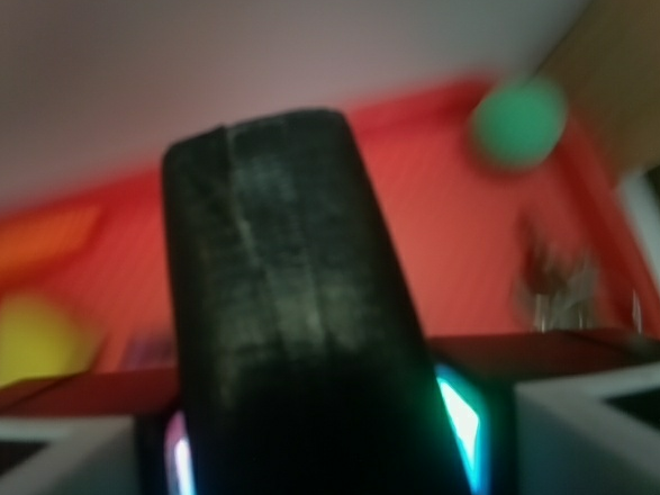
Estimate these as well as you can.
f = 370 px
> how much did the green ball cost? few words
Can't tell from a photo
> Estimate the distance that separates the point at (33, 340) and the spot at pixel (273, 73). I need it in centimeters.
15.9
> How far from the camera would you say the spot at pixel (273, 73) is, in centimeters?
15.8
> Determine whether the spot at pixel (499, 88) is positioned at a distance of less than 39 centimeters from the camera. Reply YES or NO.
YES
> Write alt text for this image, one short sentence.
A dark, blocky object held up close in front of a blurry red container with a few small items in it.
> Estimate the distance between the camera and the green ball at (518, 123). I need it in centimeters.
16.7
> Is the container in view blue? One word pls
No
